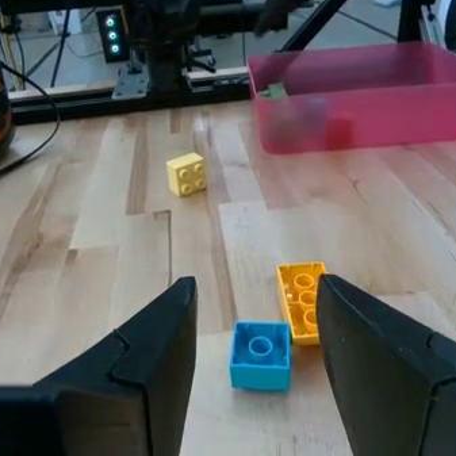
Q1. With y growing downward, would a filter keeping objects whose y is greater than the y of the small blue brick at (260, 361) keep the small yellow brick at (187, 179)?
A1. No.

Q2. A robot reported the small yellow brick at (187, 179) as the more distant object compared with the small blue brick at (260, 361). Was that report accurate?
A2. Yes.

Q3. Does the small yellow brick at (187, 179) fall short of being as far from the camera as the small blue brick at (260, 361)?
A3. No.

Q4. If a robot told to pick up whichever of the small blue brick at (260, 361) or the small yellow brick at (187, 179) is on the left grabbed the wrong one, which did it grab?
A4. The small blue brick.

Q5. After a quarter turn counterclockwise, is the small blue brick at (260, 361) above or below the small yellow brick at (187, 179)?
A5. Above.

